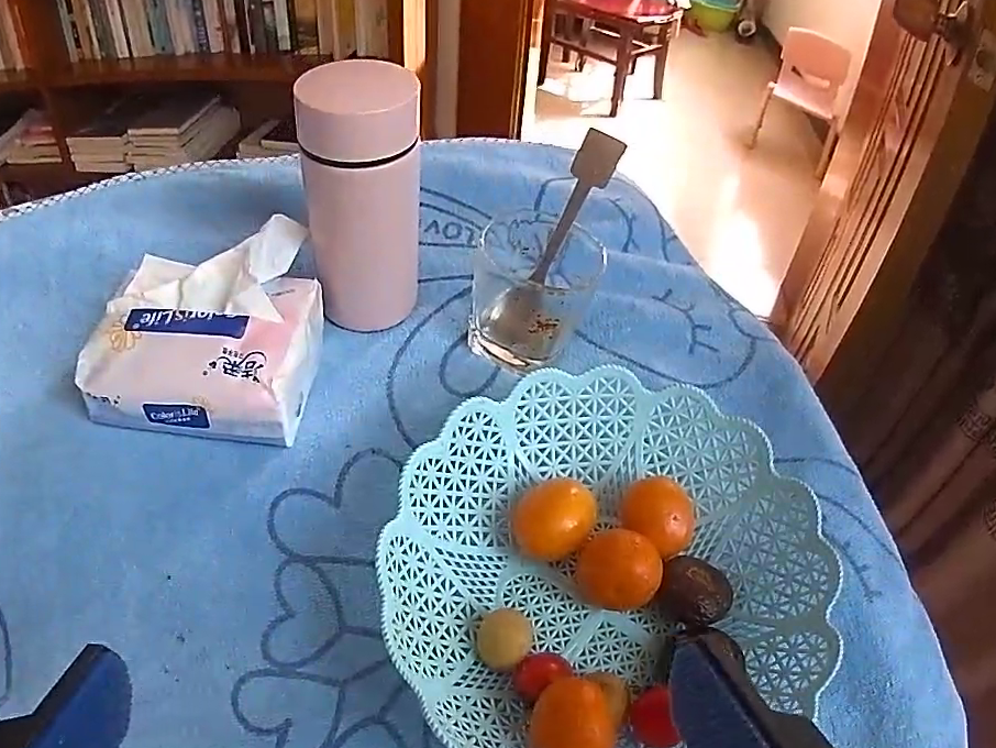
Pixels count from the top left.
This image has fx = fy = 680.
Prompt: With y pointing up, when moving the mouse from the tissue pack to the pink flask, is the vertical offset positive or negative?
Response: Positive

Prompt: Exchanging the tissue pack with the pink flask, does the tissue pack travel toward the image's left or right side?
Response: Right

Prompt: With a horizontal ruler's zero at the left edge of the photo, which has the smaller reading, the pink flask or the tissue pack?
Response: The tissue pack

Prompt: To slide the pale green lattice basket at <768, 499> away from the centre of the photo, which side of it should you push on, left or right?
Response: Left

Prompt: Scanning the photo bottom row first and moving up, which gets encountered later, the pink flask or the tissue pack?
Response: The pink flask

